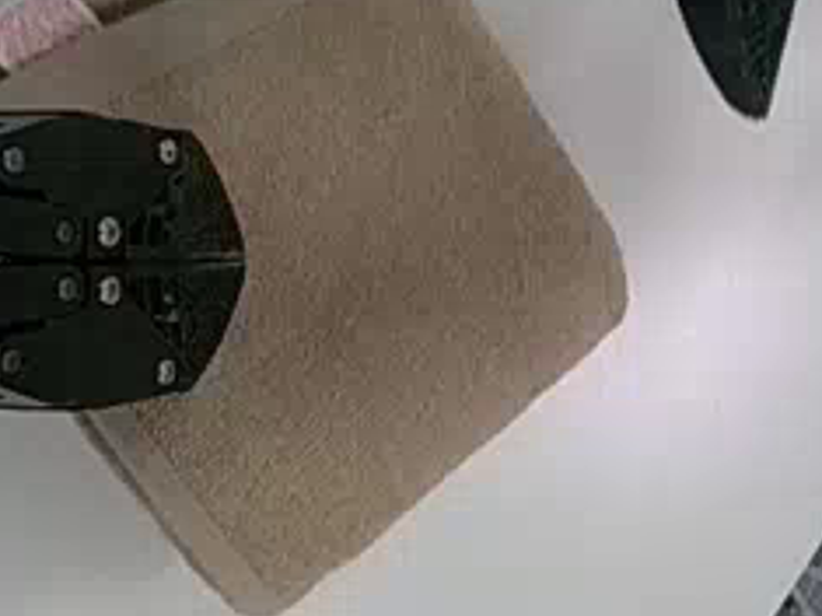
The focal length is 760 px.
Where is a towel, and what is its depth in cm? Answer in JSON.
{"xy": [428, 222], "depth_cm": 23.7}
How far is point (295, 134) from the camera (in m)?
0.220
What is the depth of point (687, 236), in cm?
38.2
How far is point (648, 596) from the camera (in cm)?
38.1
